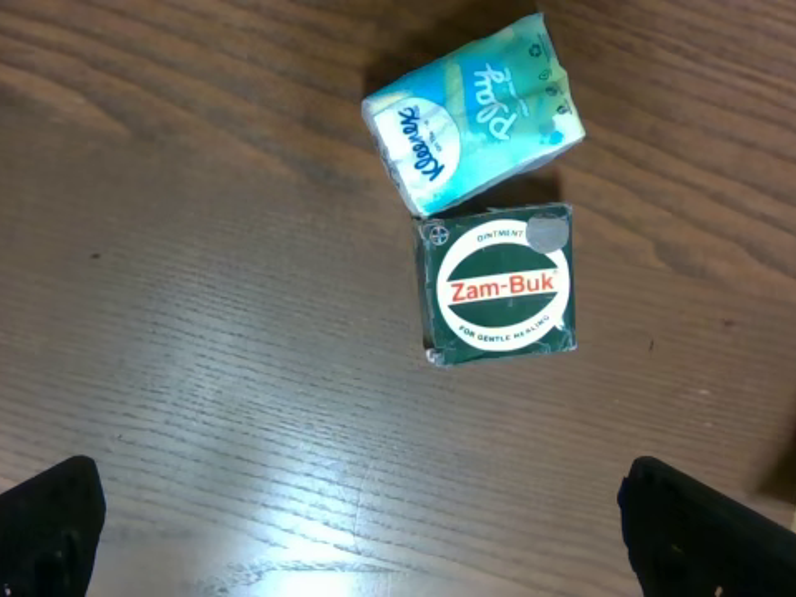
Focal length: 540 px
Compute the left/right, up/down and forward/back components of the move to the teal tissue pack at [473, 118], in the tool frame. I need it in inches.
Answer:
1.7 to the right / 1.7 up / 5.6 forward
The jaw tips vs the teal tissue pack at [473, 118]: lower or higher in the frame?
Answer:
lower
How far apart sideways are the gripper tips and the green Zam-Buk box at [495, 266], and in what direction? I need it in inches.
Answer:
2.3 to the right
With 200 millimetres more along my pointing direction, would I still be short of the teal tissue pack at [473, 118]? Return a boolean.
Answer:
false
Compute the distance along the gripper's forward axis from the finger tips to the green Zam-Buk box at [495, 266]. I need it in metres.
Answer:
0.136
